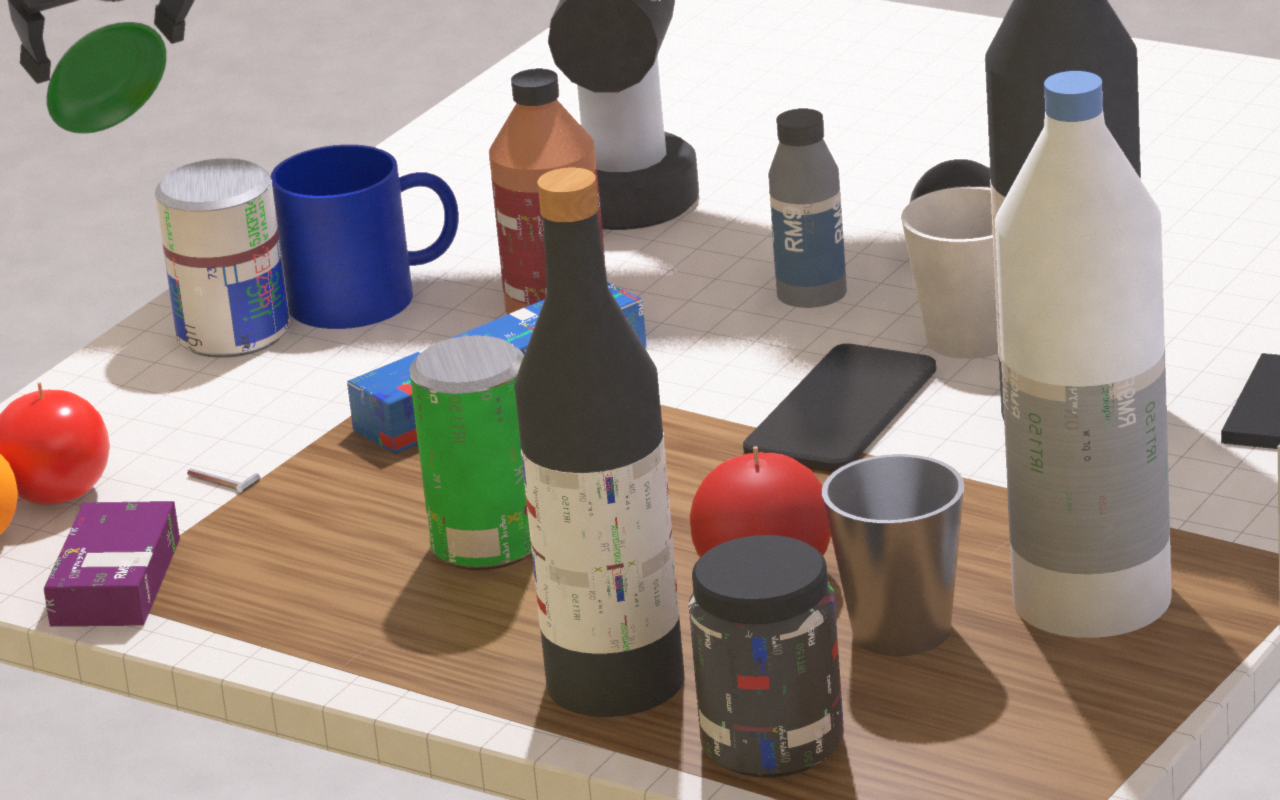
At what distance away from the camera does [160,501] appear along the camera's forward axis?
8.104 feet

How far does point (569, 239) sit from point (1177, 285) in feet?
2.09

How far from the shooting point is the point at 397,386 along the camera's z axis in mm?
2558

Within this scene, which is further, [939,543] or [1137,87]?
[1137,87]

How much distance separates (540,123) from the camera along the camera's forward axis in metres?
2.65

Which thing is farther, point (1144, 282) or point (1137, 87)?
point (1137, 87)

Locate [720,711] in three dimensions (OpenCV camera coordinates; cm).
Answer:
(4.2, 16.2, 218.7)

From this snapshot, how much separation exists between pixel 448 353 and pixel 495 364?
0.108ft

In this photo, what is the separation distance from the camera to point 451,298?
274.3 cm

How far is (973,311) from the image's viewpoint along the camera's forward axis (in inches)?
101.84

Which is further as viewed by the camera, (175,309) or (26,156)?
(26,156)

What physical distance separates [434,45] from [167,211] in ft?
8.43

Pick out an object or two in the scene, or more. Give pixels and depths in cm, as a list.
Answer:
- can (223, 257): 265.6 cm
- mug (350, 234): 268.6 cm

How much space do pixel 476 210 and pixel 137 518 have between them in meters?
0.49

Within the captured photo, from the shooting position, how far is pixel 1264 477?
2.44 metres

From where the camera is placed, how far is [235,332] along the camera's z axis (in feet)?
8.79

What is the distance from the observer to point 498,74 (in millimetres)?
3069

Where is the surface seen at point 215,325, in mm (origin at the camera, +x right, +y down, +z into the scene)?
(-270, -47, 2678)
